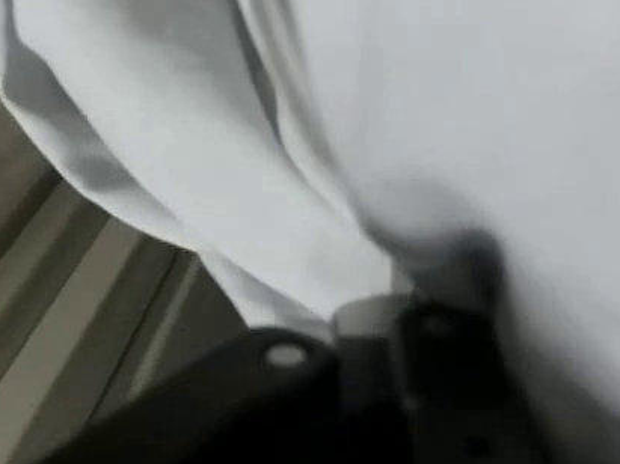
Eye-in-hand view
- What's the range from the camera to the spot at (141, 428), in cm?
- Roughly 10.8 centimetres
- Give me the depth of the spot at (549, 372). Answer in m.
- Roughly 0.123 metres
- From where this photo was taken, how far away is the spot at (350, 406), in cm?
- Roughly 12.3 centimetres
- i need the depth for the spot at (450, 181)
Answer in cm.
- Roughly 13.0 centimetres
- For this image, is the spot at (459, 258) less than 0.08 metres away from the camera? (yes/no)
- No
